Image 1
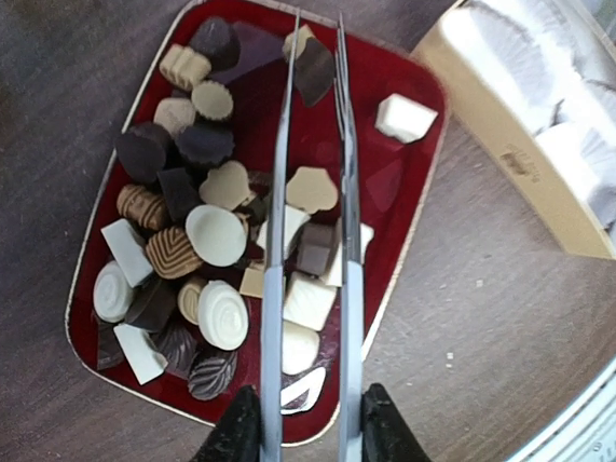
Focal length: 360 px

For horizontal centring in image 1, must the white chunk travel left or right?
left

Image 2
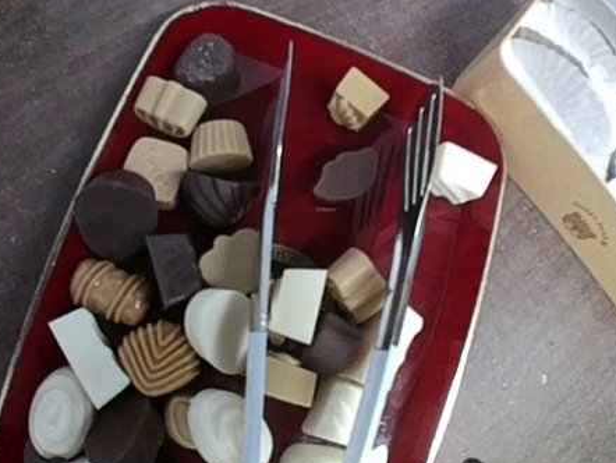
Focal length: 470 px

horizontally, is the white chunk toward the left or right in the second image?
left

